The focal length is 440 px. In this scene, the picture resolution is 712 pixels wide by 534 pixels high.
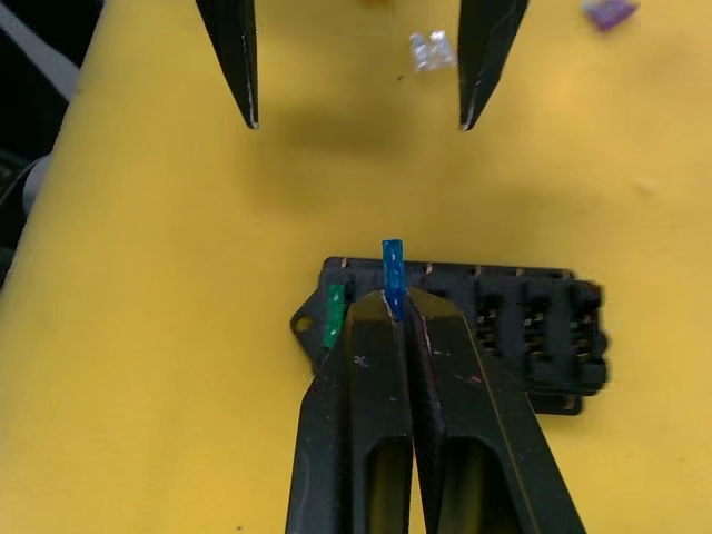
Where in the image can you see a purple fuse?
[607,12]

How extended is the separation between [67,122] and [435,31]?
0.558ft

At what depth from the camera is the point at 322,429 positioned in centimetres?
6.2

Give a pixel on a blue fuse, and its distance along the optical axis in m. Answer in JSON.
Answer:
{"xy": [392, 267], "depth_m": 0.095}

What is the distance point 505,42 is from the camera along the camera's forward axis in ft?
0.41

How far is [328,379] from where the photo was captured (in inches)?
2.69

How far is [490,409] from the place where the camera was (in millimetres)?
62

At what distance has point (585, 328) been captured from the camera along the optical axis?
137 millimetres

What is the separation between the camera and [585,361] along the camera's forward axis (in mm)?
132

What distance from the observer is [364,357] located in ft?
0.22

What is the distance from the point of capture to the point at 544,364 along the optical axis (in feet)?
0.43

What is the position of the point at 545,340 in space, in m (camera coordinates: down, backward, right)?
(0.023, -0.134, 0.059)

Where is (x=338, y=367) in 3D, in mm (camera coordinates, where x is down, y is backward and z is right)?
(16, -70, -3)

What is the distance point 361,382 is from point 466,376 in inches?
0.64

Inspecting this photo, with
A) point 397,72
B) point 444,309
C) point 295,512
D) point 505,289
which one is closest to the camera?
point 295,512

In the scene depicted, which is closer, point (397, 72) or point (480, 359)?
point (480, 359)

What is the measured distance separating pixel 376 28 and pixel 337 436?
192 millimetres

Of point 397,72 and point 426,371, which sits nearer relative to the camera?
point 426,371
